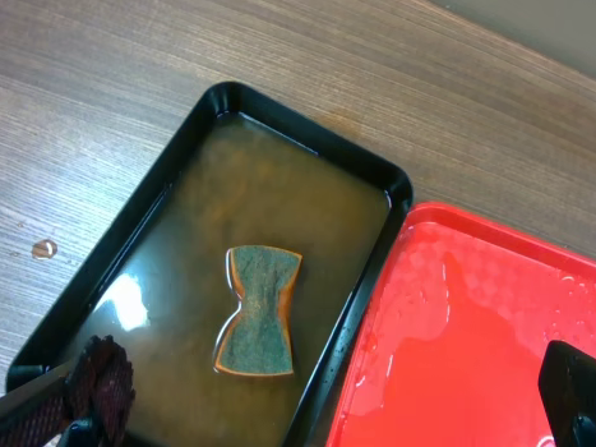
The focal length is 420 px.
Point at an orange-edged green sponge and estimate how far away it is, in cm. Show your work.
Position in the image: (257, 310)
Edge pixels: (252, 376), (262, 245)
Apparent size = √((262 - 252)² + (376 - 245)²) = 131 px
True size ≈ 9.1 cm
Depth = focal length × true size / apparent size = 420 × 9.1 / 131 = 29.2 cm
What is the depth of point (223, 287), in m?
0.32
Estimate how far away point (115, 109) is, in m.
0.35
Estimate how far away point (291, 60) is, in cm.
39.5
